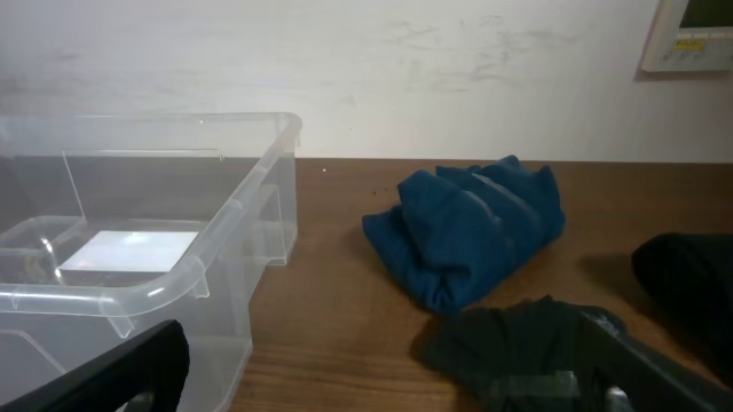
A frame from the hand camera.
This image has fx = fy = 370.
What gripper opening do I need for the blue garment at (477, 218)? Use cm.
About 11.4 centimeters
